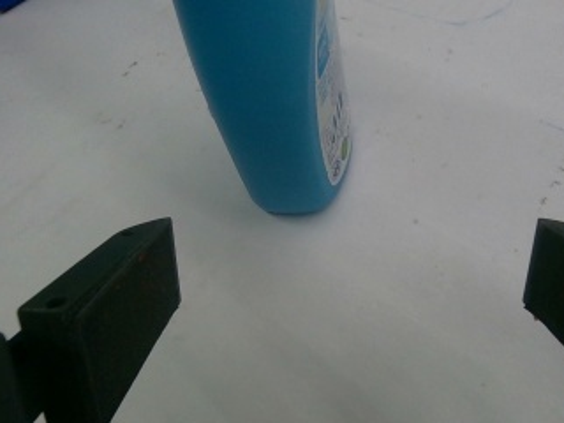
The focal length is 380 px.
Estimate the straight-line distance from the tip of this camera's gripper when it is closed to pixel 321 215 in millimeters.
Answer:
71

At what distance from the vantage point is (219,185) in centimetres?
20.5

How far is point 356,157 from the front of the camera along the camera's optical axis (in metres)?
0.196

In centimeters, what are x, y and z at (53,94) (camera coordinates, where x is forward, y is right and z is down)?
(28.0, -15.8, -8.2)

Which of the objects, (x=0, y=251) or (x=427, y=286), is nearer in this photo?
(x=427, y=286)

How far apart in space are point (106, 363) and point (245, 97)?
0.089 meters

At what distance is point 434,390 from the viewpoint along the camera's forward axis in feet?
0.432

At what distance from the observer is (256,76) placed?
0.396ft

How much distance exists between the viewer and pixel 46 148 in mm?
250

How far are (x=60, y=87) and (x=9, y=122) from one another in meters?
0.040

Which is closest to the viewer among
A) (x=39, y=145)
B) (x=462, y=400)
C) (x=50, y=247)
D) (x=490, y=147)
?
(x=462, y=400)

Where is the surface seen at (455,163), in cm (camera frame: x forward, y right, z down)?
(18.1, 8.5, -2.4)

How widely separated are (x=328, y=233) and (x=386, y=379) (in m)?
0.067

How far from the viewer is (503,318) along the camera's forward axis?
13.9 cm

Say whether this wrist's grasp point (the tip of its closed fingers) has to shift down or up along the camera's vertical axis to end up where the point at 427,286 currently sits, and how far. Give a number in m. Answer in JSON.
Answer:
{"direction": "down", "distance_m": 0.024}

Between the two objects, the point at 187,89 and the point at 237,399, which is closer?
the point at 237,399

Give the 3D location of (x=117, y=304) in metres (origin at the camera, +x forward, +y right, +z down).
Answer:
(0.070, -0.029, 0.016)

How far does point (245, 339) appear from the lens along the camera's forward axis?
15.8 centimetres

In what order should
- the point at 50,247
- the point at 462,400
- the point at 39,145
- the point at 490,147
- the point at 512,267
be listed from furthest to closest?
the point at 39,145 > the point at 50,247 > the point at 490,147 > the point at 512,267 > the point at 462,400

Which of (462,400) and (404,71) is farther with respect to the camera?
(404,71)

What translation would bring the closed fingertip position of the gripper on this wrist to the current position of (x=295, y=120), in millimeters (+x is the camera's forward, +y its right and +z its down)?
(22, -14, -38)

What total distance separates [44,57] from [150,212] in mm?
196

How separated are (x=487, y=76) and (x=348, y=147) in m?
0.100

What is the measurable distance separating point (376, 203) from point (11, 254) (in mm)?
188

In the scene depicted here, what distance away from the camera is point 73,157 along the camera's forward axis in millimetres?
241

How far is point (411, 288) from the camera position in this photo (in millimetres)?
153

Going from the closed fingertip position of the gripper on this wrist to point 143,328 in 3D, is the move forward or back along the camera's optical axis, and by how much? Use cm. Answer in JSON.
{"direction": "back", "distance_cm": 3.3}
